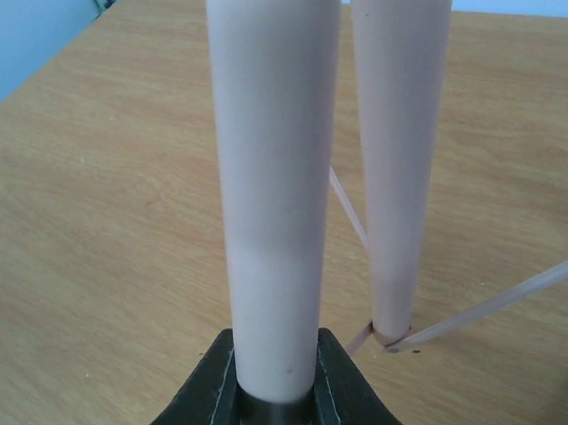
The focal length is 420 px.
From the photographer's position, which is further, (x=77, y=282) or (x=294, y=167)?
(x=77, y=282)

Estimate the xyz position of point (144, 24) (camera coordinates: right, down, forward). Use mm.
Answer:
(-190, -257, 553)

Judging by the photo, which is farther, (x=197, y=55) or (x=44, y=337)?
(x=197, y=55)

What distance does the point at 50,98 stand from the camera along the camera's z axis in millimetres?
489

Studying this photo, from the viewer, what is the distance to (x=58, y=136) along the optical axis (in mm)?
441

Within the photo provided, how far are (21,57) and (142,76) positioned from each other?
0.791 ft

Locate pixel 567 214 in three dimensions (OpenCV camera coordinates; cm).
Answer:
(19.0, 0.1, 28.0)

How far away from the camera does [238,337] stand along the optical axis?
0.213ft

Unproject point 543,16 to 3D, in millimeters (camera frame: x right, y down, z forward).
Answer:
(253, -192, 405)

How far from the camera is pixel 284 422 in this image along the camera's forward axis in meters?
0.063

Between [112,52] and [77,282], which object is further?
[112,52]

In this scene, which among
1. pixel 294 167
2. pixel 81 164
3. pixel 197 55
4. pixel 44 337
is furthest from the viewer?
pixel 197 55

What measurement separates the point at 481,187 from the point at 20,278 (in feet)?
1.216

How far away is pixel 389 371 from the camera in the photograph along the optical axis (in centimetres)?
24.4

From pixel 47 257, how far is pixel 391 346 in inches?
11.14

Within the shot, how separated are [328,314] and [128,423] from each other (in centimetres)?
14.2

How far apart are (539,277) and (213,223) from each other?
22.6 centimetres

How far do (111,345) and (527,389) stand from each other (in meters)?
0.258

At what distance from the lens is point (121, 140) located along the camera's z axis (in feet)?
1.364

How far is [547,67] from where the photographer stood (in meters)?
0.363

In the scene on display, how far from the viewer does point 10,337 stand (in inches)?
12.00

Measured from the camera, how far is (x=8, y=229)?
0.371 m

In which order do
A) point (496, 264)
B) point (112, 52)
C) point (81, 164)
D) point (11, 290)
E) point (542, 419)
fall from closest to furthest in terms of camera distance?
point (542, 419)
point (496, 264)
point (11, 290)
point (81, 164)
point (112, 52)
